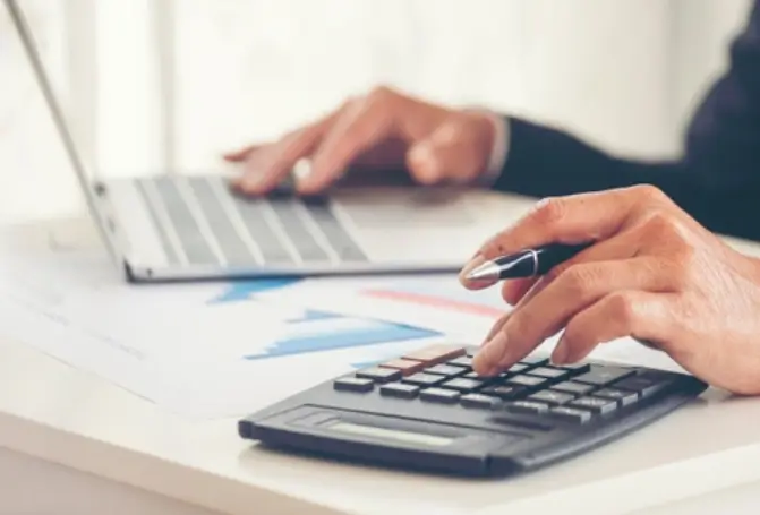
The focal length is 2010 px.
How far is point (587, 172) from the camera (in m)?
1.348
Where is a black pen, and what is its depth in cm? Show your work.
Pixel: (526, 263)
Edges: (467, 277), (591, 243)
Apparent size = √((591 - 467)² + (277 - 243)²) = 129 px
Actual size ≈ 5.0 cm
Distance from the camera = focal length × actual size / apparent size = 2010 × 5.0 / 129 = 77.9 cm
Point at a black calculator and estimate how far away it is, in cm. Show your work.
Pixel: (469, 412)
Edges: (238, 426), (703, 388)
Apparent size = √((703 - 238)² + (426 - 388)²) = 467 px
Actual size ≈ 16.6 cm
Distance from the camera = focal length × actual size / apparent size = 2010 × 16.6 / 467 = 71.4 cm
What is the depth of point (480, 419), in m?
0.704
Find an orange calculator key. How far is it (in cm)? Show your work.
Pixel: (435, 353)
Edges: (402, 358), (464, 350)
Apparent size = √((464 - 402)² + (358 - 350)²) = 63 px
Actual size ≈ 2.4 cm
Distance from the camera = focal length × actual size / apparent size = 2010 × 2.4 / 63 = 76.6 cm
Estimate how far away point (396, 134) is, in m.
1.226
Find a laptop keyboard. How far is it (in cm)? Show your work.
Pixel: (244, 226)
Edges: (148, 206), (366, 256)
Apparent size = √((366 - 148)² + (256 - 206)²) = 224 px
Actual size ≈ 11.8 cm
Distance from the camera = focal length × actual size / apparent size = 2010 × 11.8 / 224 = 105.9 cm
